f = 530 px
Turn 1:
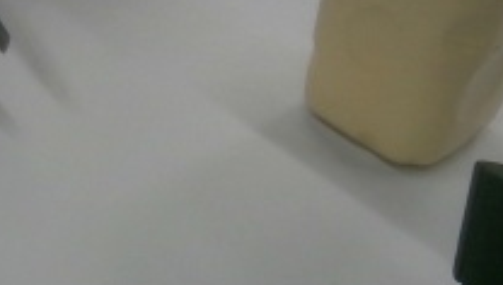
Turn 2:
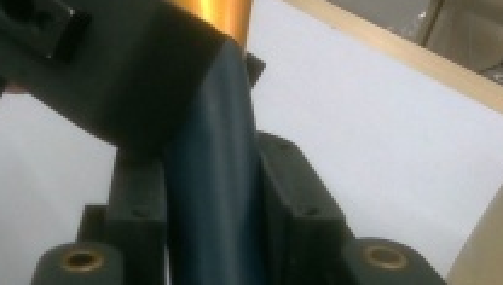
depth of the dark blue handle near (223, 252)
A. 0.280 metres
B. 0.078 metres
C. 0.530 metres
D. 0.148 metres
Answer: B.
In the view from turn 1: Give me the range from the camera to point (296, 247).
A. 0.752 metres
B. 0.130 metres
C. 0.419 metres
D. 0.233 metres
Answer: D.
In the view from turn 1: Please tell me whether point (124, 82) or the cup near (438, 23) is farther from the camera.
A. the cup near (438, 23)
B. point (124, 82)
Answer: B.
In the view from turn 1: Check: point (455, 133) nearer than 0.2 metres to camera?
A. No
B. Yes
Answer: A.
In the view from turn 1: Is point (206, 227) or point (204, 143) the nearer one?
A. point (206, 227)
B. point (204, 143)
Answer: A.
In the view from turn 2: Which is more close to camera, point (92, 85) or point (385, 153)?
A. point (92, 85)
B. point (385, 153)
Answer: A.
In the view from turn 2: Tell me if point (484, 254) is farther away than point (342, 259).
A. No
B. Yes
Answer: B.
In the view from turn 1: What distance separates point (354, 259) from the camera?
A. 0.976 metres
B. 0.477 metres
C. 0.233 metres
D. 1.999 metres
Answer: C.
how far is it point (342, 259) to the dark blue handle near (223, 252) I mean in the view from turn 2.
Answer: 0.017 metres
